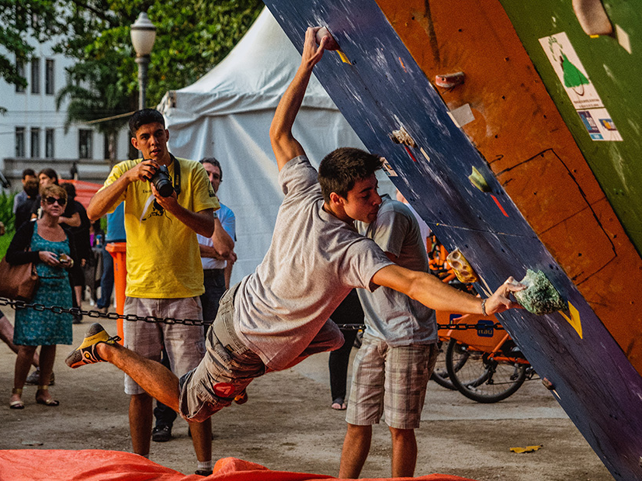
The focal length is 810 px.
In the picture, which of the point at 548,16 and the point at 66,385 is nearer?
the point at 548,16

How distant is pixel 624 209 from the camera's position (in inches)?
87.6

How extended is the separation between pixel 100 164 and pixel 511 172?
60445 mm

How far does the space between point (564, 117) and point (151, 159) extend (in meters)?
2.81

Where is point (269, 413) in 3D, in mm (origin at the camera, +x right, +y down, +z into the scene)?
(-421, 1420, 6645)

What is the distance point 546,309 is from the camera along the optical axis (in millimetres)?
2464

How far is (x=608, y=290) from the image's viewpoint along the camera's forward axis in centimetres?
242

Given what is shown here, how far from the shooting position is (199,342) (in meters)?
4.69

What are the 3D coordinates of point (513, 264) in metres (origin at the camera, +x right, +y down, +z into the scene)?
(0.70, 0.09, 2.94)

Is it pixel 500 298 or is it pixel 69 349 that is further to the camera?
pixel 69 349

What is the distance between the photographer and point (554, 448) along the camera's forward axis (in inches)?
222

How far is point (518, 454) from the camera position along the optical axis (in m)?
5.51

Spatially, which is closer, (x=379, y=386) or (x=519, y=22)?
(x=519, y=22)

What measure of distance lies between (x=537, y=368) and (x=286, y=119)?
5.70ft

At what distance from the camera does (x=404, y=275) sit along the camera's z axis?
291 cm

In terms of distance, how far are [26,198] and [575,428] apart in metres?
8.94

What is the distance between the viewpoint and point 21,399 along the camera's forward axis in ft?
22.5

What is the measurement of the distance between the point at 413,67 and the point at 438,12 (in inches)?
11.4

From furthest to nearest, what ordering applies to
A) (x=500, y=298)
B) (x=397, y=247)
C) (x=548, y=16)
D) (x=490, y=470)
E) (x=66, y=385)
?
(x=66, y=385), (x=490, y=470), (x=397, y=247), (x=500, y=298), (x=548, y=16)

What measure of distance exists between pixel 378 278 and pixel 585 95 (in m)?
1.18

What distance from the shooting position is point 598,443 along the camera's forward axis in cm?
368

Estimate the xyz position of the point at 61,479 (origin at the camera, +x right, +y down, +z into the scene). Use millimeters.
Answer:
(-1086, 1000, 3369)

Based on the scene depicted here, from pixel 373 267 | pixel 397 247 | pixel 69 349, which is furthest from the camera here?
pixel 69 349
